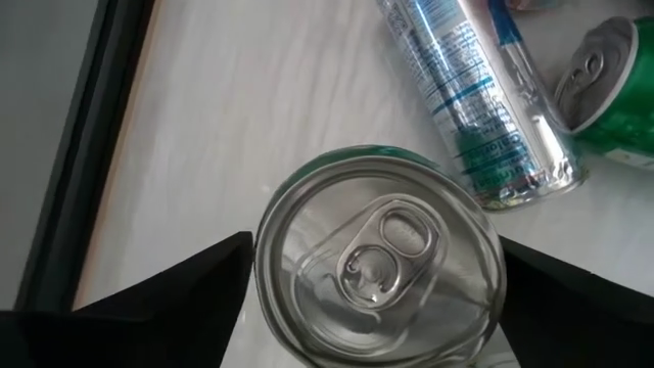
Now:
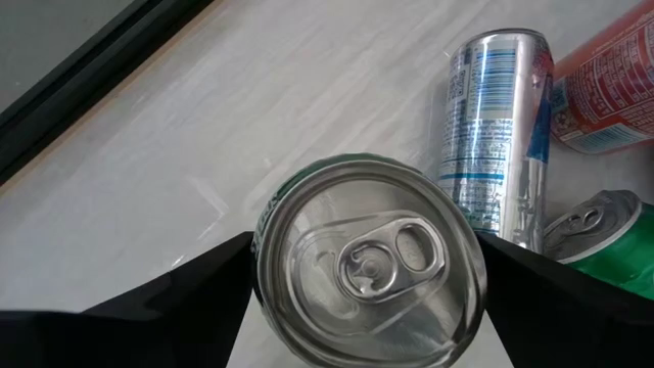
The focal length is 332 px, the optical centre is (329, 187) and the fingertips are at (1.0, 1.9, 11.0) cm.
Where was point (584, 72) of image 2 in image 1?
out of view
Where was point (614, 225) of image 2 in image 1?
[620, 58]
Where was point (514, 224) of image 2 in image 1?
[527, 114]
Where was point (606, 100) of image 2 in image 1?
out of view
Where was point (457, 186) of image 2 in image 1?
[453, 112]
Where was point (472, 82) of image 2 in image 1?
[409, 9]
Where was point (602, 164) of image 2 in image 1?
[570, 8]
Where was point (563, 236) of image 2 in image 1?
[576, 96]
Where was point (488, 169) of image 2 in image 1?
[473, 79]
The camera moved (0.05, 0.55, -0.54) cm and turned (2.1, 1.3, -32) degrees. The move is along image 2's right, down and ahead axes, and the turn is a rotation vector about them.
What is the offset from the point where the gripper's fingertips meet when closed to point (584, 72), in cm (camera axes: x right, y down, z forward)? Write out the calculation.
Match in image 1: out of view, so can't triangulate
Estimated depth ~ 16.1 cm
Right of the camera ~ 12.5 cm
Down from the camera ~ -5.7 cm
From the fingertips = (right, down, depth) - fingertips = (12.5, -5.7, 16.1) - (1.0, 1.9, 11.0) = (11.5, -7.6, 5.1) cm
Would the fingertips close on that exact spot? no
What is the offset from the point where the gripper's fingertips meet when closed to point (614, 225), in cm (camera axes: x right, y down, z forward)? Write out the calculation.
Match in image 1: (620, 58)
Lens distortion: small
Without the rotation = (620, 58) rotated by (-2.1, -1.3, 32) degrees = (626, 240)
Parallax in y = 240 - 225 = 15 px
Pixels from centre = 240 - 187 = 53 px
Depth = (focal length * move down - pixels from centre * move ahead) / parallax = (332 * 0.55 - 53 * (-0.54)) / 15 = (182.6 - (-28.62)) / 15 = 211.22 / 15 = 14.1 cm
Right of the camera ~ 12.3 cm
Down from the camera ~ 1.7 cm
From the fingertips = (right, down, depth) - fingertips = (12.3, 1.7, 14.1) - (1.0, 1.9, 11.0) = (11.3, -0.2, 3.1) cm
Would the fingertips close on that exact spot? no
